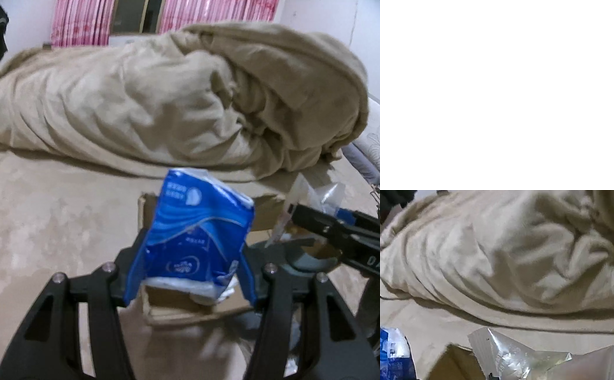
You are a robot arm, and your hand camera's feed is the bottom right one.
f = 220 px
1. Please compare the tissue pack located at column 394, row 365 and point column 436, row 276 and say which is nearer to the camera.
the tissue pack located at column 394, row 365
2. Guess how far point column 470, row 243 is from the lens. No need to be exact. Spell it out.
thirty-eight centimetres
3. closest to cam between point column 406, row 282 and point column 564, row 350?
point column 564, row 350
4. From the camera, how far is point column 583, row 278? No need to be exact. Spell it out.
twenty-seven centimetres
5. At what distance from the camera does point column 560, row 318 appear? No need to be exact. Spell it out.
thirty-one centimetres
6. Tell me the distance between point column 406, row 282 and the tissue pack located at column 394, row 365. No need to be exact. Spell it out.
forty-four centimetres
